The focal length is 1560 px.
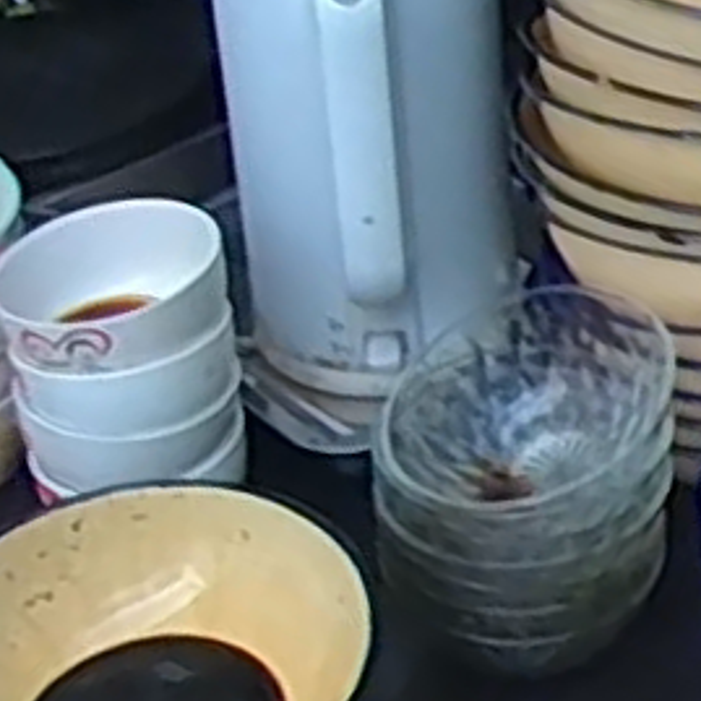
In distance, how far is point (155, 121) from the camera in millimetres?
1022

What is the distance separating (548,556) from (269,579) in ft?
0.432

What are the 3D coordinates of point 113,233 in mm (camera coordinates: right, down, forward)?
(-113, -56, 753)

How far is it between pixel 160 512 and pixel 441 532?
14.3cm

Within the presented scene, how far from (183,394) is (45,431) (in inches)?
2.75

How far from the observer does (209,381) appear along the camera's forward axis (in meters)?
0.717

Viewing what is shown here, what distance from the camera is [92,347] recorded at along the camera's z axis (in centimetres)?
67.2

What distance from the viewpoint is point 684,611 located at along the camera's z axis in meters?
0.640

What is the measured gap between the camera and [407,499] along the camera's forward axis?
62.8cm

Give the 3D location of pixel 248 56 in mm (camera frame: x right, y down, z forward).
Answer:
(-52, -150, 800)

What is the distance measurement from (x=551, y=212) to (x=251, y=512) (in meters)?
0.184

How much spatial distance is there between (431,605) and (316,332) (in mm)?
233

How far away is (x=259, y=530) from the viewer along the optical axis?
26.88 inches

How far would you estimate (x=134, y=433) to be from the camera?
709 millimetres

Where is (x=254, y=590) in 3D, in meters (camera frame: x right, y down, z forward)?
(-0.041, 0.102, 0.668)

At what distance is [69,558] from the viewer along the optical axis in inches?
26.86

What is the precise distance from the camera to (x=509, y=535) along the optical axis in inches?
24.05
